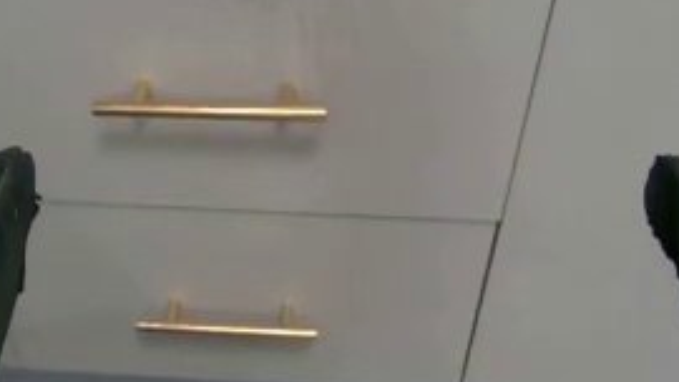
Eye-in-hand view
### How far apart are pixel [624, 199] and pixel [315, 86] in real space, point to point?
24.5 cm

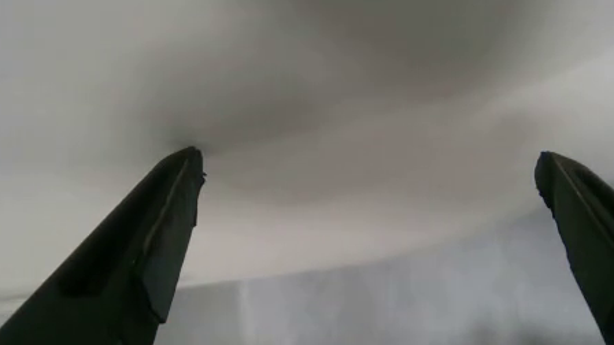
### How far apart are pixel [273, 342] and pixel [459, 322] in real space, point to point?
38.8 cm

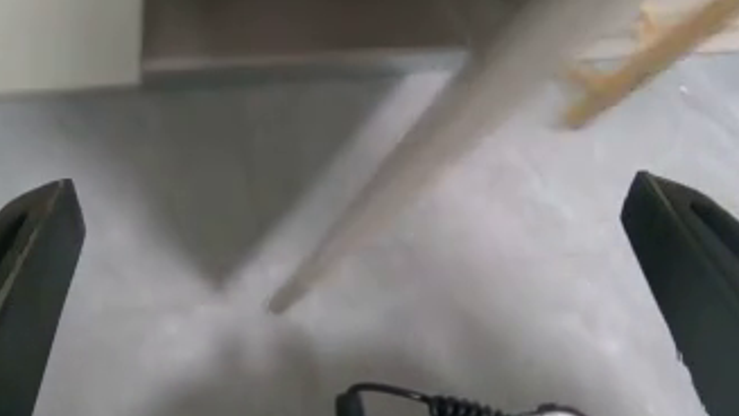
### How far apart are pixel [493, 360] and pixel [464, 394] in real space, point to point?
5.6 cm

